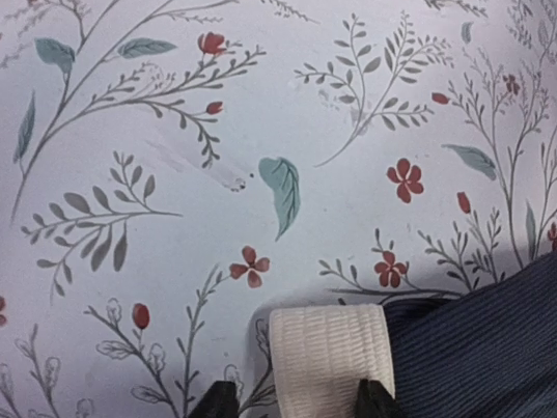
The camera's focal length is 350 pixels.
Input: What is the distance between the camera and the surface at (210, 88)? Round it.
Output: ~12 cm.
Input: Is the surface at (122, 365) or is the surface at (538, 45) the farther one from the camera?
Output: The surface at (538, 45).
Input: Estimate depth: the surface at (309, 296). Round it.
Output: ~11 cm.
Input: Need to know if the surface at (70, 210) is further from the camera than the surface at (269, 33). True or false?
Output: False.
